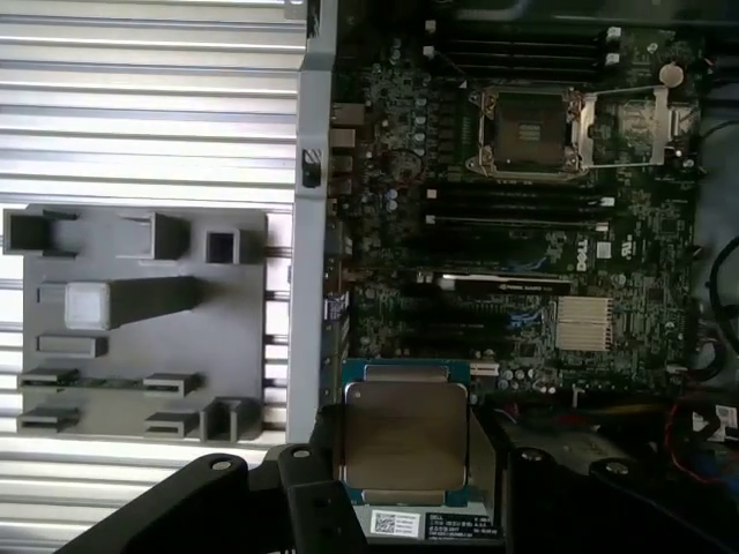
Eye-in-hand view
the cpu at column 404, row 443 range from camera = 0.16 m.
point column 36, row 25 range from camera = 0.41 m.
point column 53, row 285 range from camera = 0.40 m.
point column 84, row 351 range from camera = 0.40 m.
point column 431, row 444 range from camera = 0.16 m.
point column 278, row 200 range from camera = 0.41 m.
